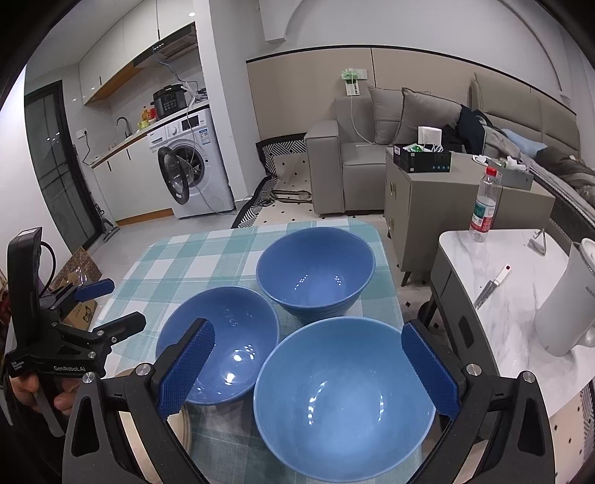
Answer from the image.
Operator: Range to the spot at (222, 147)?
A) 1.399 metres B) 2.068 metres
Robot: A
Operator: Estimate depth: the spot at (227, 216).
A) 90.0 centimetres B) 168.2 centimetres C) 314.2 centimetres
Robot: B
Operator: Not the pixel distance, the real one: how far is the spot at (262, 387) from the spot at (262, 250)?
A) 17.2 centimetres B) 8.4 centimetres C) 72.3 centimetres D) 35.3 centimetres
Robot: D
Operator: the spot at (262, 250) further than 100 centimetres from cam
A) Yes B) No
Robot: B
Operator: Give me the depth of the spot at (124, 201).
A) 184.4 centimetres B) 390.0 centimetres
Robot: A
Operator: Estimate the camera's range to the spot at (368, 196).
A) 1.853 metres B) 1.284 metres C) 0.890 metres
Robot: B
